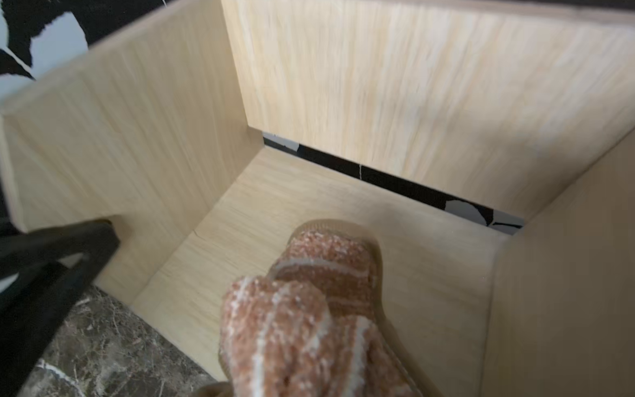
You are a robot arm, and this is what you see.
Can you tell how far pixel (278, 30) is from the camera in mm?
roughly 142 millimeters
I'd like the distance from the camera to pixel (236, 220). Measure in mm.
roughly 191 millimeters
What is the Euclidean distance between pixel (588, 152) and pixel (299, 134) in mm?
roughly 141 millimeters
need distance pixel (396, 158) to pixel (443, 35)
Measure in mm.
roughly 67 millimeters
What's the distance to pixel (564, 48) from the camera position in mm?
roughly 107 millimeters
